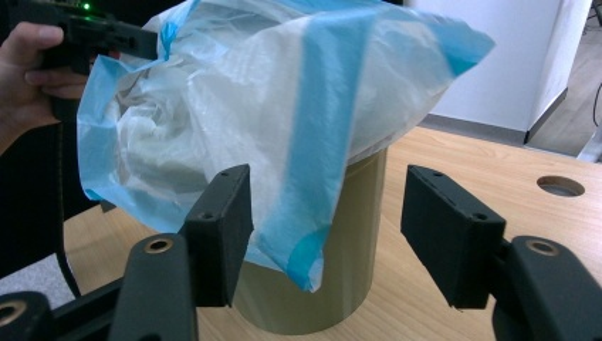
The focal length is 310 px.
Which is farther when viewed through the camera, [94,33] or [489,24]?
[489,24]

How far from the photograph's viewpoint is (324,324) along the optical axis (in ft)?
0.928

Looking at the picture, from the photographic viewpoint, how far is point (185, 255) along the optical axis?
62 millimetres

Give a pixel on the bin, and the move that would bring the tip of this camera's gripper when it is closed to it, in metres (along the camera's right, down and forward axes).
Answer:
(355, 235), offset (0.035, 0.045, 0.131)

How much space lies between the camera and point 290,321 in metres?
0.275

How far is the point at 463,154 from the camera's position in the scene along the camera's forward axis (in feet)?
1.663

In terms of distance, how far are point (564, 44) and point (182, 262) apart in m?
2.123

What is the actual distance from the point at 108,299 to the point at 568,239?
1.410ft

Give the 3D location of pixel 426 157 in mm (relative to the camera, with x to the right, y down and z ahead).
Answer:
(212, -22, 516)

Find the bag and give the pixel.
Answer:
(284, 91)

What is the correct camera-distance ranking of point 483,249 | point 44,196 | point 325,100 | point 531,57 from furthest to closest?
point 531,57, point 44,196, point 325,100, point 483,249

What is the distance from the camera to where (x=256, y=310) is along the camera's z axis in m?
0.277

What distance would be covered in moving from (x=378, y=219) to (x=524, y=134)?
175.2 centimetres

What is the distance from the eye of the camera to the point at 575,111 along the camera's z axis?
1.813 meters

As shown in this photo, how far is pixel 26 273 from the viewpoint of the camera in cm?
131.8

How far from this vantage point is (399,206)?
1.373 feet

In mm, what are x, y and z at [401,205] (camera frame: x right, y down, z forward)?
(137, 48, 418)

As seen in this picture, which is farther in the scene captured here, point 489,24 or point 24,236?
point 489,24
